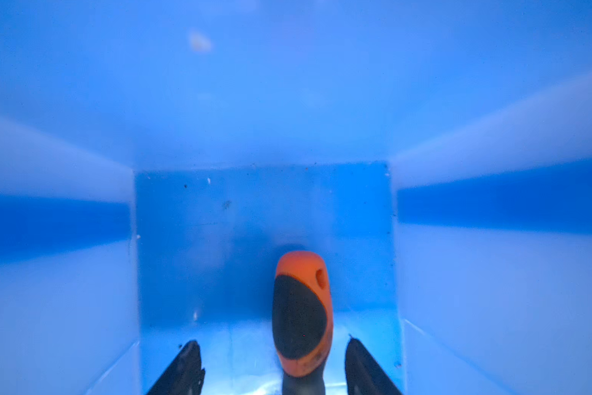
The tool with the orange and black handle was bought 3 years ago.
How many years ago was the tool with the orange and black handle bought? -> It was bought 3 years ago.
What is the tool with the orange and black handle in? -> A blue bin
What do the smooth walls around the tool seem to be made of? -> They seem to be made of plastic.
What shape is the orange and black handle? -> It is long with a rounded end.
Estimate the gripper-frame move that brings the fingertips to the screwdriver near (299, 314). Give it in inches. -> right: 0.4 inches, up: 0.4 inches and forward: 0.4 inches
